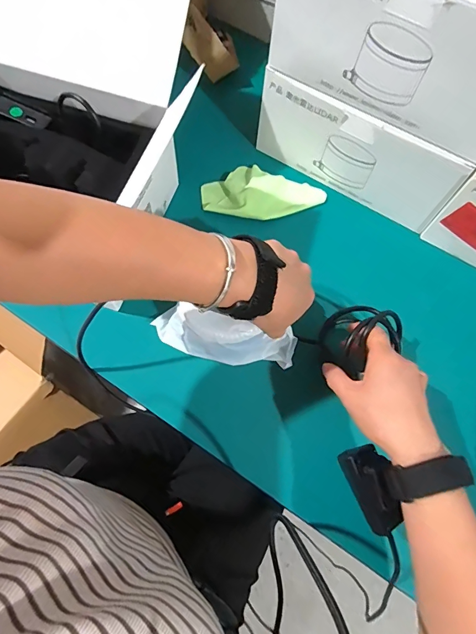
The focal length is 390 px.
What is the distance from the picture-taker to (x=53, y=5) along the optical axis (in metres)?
0.462

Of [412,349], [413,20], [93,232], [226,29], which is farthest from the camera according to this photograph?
[226,29]

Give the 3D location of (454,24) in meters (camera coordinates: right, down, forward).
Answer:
(0.182, -0.246, 0.325)

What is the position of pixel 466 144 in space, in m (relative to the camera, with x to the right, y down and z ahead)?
(0.239, -0.181, 0.404)

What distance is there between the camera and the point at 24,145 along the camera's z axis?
1.428ft

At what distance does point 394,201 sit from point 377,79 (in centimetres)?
16.1

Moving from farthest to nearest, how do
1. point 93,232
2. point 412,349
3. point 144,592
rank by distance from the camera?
point 412,349
point 144,592
point 93,232

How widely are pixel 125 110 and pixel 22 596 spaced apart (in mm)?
460

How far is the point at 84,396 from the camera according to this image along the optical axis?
1136 millimetres

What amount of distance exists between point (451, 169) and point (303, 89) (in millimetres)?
192

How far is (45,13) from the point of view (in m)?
0.464

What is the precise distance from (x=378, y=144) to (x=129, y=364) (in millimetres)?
389

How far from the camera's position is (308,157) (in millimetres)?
530

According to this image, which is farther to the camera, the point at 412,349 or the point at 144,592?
the point at 412,349

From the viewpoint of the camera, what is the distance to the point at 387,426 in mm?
323

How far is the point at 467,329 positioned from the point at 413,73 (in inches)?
12.10

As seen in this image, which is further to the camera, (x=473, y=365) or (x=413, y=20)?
(x=473, y=365)

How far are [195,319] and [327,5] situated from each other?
32.5 cm

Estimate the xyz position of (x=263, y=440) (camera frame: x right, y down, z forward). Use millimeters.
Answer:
(28, 135, 422)

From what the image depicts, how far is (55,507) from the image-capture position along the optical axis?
26.0 cm

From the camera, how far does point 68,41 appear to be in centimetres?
48.5

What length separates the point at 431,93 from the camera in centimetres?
38.1

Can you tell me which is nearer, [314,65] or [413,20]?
[413,20]
